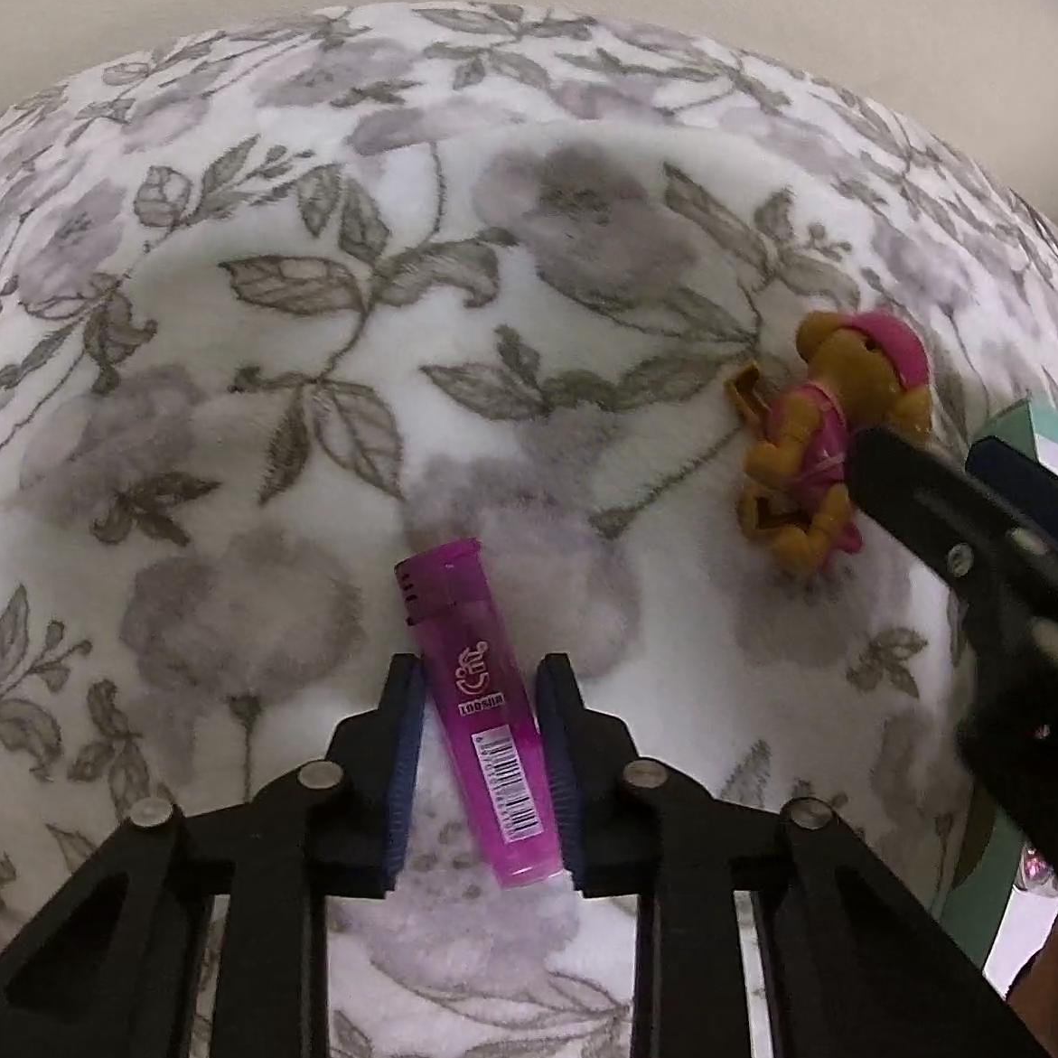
[request] In the image, to move the translucent magenta lighter @ (x=468, y=660) to the toy @ (x=865, y=362), is the direction down or up?
[reply] up
[request] From the camera's view, compared with the toy @ (x=865, y=362), is the translucent magenta lighter @ (x=468, y=660) right or left?
[reply] left
[request] Considering the gripper fingers open to 0.03 m, is the translucent magenta lighter @ (x=468, y=660) too wide to fit between them?
[reply] no
